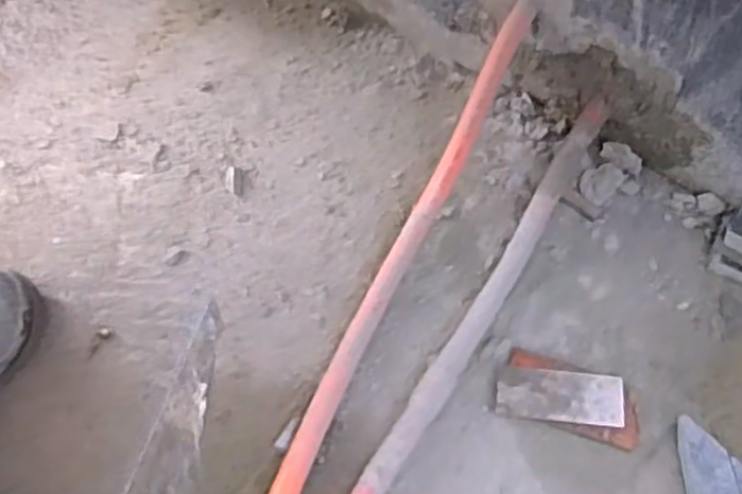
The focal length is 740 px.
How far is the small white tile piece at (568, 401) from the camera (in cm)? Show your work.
Edge pixels: (495, 390), (626, 403)
Physical size ≈ 10.4 cm
Size in the image = √((626 - 495)² + (403 - 390)²) = 132 px
Distance from the camera = focal length · physical size / size in the image = 740 · 10.4 / 132 = 58.3 cm
